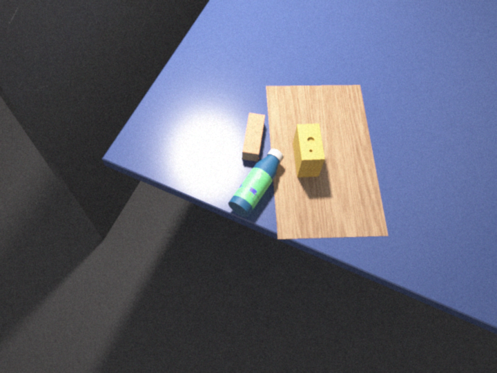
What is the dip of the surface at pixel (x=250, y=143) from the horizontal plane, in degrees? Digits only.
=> 0
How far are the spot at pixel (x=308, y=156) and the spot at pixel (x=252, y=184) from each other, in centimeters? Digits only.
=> 11
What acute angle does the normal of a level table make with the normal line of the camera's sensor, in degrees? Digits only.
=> 26
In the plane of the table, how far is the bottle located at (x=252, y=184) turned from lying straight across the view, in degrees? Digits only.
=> 58
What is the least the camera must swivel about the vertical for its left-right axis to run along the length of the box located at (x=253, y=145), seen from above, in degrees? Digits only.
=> 81
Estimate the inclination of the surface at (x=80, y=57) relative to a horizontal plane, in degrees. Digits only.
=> 90
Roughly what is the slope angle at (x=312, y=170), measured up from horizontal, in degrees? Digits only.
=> 90
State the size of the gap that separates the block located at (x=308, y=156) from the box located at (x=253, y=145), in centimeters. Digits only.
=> 6
